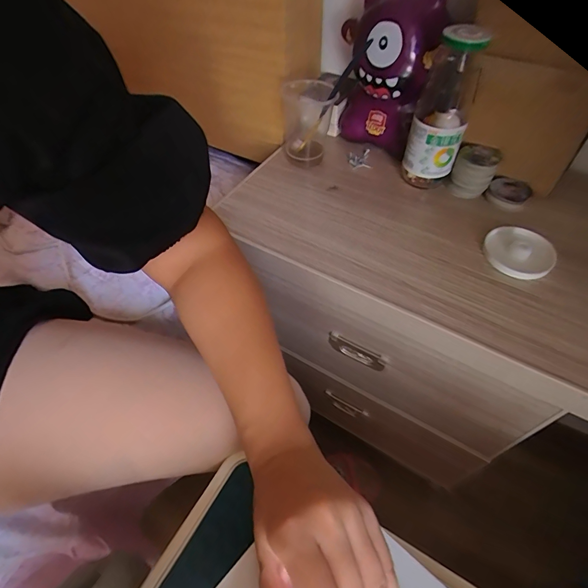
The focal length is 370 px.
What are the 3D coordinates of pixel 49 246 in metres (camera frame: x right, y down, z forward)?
(-0.355, -0.069, 0.541)

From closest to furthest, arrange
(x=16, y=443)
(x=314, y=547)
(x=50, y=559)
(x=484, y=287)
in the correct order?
1. (x=314, y=547)
2. (x=16, y=443)
3. (x=484, y=287)
4. (x=50, y=559)

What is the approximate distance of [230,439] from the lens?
33.1cm

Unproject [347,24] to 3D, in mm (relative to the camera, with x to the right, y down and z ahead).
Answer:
(66, -331, 459)

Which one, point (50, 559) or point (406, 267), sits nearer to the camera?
point (406, 267)

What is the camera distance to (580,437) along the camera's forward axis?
72.5 cm

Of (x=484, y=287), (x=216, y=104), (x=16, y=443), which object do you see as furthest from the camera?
(x=216, y=104)

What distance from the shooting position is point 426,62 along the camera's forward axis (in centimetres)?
41.6

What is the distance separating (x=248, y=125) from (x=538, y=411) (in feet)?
1.672

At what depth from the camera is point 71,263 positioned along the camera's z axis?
514 mm

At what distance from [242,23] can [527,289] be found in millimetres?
437

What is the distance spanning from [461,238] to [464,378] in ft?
0.491

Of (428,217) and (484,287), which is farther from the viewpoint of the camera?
(428,217)

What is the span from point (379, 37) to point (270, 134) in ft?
0.612

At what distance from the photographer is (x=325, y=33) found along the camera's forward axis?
0.512m

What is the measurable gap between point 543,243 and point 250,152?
1.383 ft

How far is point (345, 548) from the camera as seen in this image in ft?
0.664

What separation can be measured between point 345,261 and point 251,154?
29.3 centimetres

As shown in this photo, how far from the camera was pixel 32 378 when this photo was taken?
318 mm

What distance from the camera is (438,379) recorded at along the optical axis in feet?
1.365

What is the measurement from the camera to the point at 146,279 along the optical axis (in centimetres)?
49.7

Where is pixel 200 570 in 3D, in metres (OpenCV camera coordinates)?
(-0.102, 0.303, 0.410)

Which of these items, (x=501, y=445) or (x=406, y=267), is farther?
(x=501, y=445)
